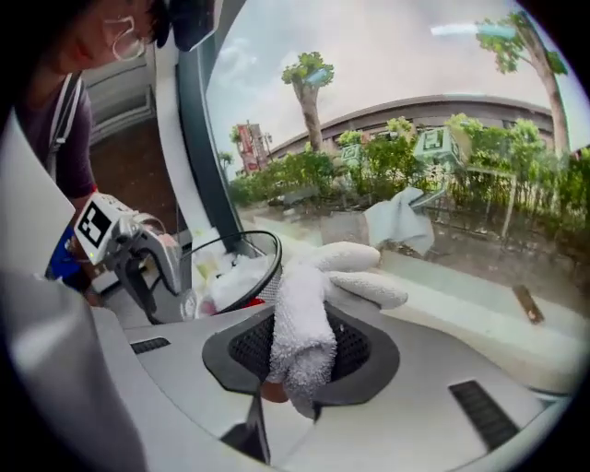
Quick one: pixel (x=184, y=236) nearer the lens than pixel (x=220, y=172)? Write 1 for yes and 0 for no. 0
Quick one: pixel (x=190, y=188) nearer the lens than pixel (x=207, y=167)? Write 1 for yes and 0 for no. 0
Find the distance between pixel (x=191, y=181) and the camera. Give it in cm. 113.2 centimeters.
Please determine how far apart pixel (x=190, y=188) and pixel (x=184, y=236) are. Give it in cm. roughly 108.0 centimeters
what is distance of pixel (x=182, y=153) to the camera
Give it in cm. Maybe 100.9 centimeters.
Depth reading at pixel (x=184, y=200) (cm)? I'd estimate 113.3 centimeters.
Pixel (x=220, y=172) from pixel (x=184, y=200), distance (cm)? Straight line: 91.2 centimeters.
